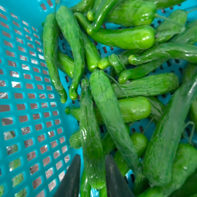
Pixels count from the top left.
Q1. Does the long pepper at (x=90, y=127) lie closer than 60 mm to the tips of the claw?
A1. yes

